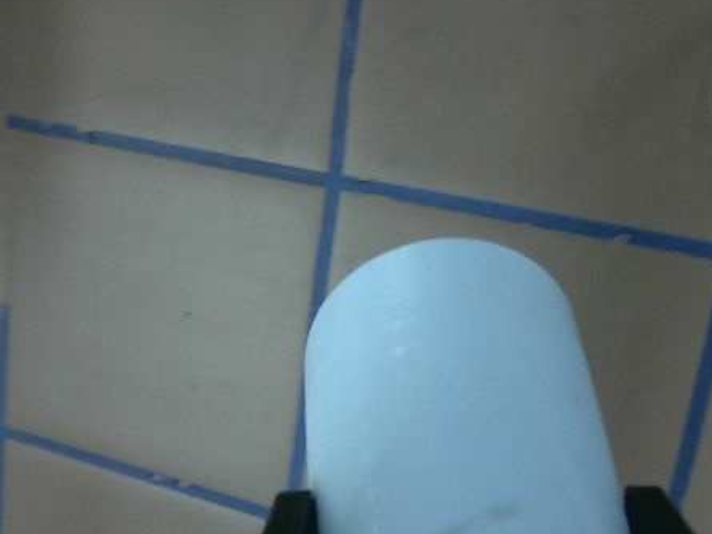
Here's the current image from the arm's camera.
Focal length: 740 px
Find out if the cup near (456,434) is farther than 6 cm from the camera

yes

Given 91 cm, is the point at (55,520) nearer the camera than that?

yes

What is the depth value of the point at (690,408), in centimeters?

42.0 cm

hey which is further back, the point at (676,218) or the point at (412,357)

the point at (676,218)

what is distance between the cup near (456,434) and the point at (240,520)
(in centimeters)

44.9 cm

